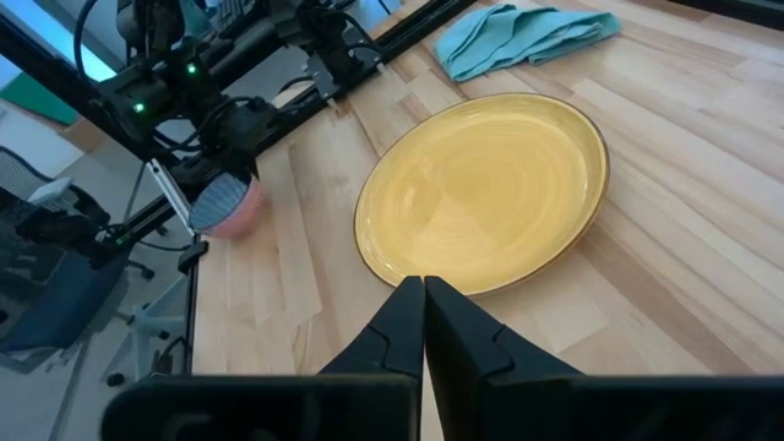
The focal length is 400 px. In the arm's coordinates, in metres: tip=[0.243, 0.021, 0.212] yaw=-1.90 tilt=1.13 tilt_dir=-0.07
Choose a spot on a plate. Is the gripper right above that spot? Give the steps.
Plate: pixel (483, 190)
Going straight down, the gripper lands: below the image
Error right in the image: about -0.019 m
Error up in the image: about 0.243 m
Image right, in the arm's axes = (cos(yaw), sin(yaw)) = (cos(-1.90), sin(-1.90)) = (-0.323, -0.946)
Image up, in the arm's axes = (-sin(yaw), cos(yaw)) = (0.946, -0.323)
Move = error right * image right + error up * image up = -0.019 * (-0.323, -0.946) + 0.243 * (0.946, -0.323) = (0.236, -0.061) m
Target = tip + move = (0.243, 0.021) + (0.236, -0.061) = (0.479, -0.040) m
Distance to move = sqrt(0.236^2 + (-0.061)^2) = 0.244 m
Lined up (within 0.02 m)? 0.244 >= 0.02, so no
